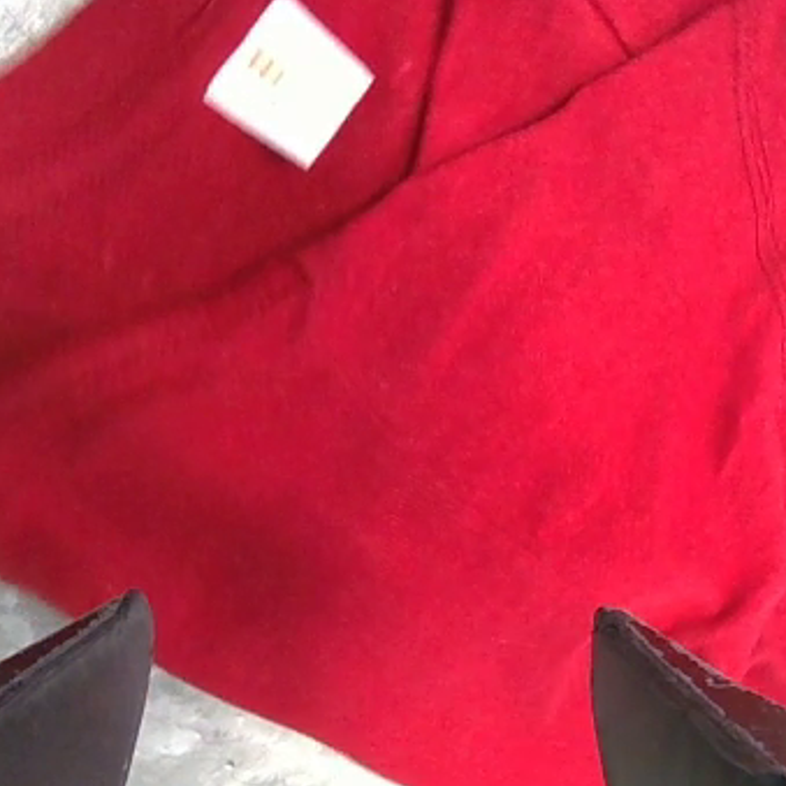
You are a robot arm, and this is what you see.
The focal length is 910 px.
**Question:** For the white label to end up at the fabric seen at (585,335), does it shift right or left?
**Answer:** right

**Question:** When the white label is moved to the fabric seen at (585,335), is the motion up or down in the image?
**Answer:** down

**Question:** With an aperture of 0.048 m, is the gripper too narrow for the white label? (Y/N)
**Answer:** N

